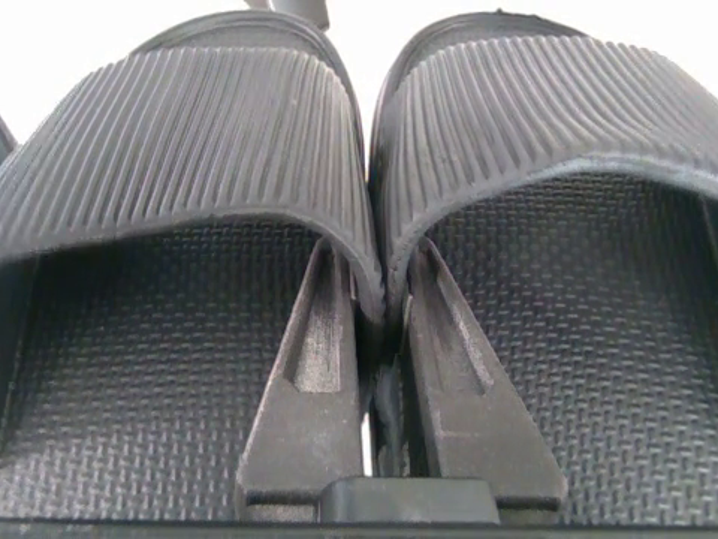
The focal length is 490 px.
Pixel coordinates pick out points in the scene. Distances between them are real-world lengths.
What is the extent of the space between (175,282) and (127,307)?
0.50 inches

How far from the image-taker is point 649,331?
11.5cm

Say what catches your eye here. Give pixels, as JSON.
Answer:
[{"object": "black slippers", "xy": [222, 150]}]

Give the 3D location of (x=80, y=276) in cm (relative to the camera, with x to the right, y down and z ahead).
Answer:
(-6.9, 0.2, 11.8)

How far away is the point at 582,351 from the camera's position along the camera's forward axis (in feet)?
0.37

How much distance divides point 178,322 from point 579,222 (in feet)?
0.34

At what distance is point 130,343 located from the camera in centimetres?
11.2

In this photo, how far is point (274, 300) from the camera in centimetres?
11.8

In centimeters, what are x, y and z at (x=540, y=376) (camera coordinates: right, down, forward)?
(4.0, 2.4, 11.0)

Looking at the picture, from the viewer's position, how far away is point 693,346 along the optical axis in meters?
0.11

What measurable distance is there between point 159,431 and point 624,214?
12.4 cm

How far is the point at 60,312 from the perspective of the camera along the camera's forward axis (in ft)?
0.37

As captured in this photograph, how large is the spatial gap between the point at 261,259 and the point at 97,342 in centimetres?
4.3

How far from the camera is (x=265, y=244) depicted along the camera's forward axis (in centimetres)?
12.2

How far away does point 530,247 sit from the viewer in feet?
0.40
